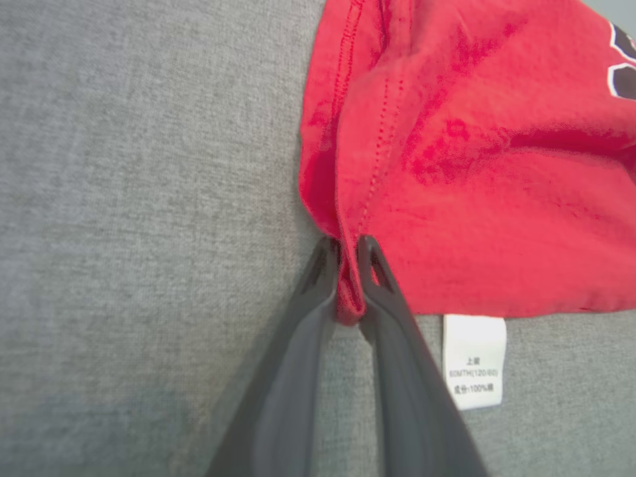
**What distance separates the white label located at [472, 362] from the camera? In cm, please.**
11.2

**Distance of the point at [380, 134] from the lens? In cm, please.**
10.7

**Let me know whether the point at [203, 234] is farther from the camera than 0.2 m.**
No.

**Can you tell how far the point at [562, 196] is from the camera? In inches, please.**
5.8

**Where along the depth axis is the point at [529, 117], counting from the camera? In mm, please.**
136

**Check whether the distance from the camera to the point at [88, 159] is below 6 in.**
Yes.

